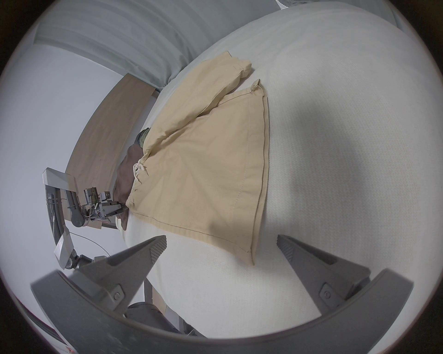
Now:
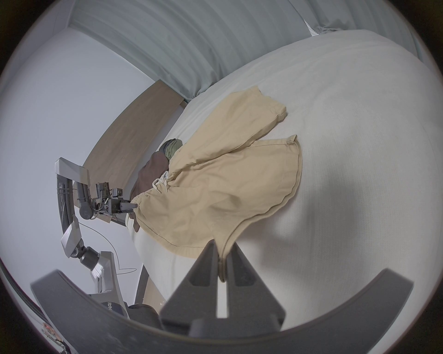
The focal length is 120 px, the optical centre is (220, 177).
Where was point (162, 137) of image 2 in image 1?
[136, 131]
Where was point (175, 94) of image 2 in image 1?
[145, 85]
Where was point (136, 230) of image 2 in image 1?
[124, 228]
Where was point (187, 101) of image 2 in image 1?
[158, 90]
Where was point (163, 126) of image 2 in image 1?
[137, 119]
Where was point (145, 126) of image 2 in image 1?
[119, 123]
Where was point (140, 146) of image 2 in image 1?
[116, 144]
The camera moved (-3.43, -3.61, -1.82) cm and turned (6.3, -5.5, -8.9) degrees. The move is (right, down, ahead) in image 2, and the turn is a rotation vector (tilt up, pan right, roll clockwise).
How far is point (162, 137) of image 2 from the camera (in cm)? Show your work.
Match in image 1: (136, 131)
Lens distortion: too large to triangulate
Depth: about 108.7 cm
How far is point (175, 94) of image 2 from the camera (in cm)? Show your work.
Match in image 1: (145, 85)
Lens distortion: too large to triangulate
Depth: about 117.8 cm
